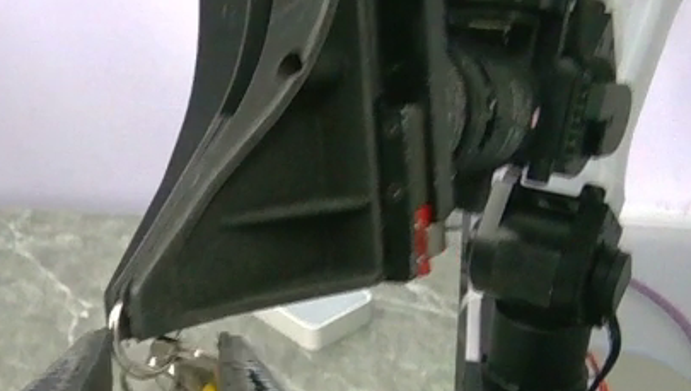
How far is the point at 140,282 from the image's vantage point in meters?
0.166

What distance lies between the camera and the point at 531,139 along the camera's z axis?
1.073 feet

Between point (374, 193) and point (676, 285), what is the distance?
52.3cm

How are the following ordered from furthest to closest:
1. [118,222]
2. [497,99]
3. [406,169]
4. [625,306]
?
[118,222] > [625,306] > [497,99] > [406,169]

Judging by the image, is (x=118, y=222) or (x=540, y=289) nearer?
(x=540, y=289)

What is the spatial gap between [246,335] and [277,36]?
16.74 inches

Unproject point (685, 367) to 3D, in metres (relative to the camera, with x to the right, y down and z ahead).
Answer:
(0.233, 0.123, 0.562)

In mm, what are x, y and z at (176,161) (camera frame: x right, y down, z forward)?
(-46, -9, 198)

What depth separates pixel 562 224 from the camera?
1.474 ft

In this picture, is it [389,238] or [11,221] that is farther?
[11,221]

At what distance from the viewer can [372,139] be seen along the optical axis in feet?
0.701

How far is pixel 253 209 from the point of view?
0.639 ft

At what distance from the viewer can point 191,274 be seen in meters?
0.178

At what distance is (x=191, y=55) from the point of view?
774 mm

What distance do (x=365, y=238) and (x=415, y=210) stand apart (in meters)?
0.016

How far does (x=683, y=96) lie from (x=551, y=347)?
1.172ft

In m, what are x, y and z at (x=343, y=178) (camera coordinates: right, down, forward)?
(-0.001, -0.005, 0.214)

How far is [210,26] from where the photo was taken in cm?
22.1

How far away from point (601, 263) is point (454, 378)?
0.152 m

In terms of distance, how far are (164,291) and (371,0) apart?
101mm

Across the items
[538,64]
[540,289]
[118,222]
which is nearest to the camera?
[538,64]

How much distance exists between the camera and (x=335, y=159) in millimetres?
214

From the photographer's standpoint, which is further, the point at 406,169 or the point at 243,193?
the point at 406,169
